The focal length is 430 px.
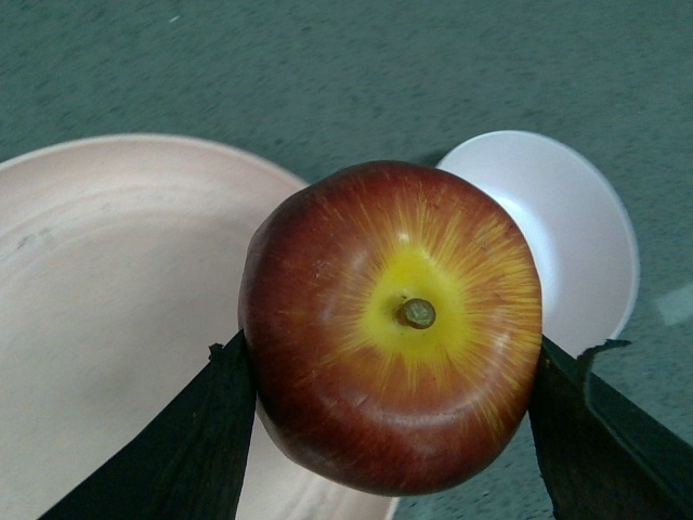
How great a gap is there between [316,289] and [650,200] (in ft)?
0.96

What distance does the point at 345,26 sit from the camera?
0.27m

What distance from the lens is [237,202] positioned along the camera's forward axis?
203 millimetres

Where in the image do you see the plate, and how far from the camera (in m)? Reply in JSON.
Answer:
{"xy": [97, 325], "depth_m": 0.187}

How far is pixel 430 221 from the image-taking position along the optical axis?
3.53 inches

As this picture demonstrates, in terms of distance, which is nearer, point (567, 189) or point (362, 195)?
point (362, 195)

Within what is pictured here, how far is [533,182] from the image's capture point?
9.70 inches

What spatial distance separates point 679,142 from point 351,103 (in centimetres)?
24.4

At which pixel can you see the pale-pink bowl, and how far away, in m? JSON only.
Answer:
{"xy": [575, 232], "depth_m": 0.244}

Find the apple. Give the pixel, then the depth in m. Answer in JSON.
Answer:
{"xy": [392, 325], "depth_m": 0.085}

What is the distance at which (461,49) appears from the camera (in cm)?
28.9

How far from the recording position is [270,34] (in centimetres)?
25.5

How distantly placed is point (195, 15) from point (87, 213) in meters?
0.14

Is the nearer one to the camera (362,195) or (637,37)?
(362,195)

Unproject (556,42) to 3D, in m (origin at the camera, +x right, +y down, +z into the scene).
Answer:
(0.152, -0.162, 0.310)

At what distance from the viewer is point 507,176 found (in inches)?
9.75

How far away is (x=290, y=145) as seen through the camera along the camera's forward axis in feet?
0.78

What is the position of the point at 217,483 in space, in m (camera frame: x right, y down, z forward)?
(-0.022, 0.038, 0.074)

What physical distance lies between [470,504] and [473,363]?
16.8 cm

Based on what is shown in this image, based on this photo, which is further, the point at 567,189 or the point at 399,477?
the point at 567,189
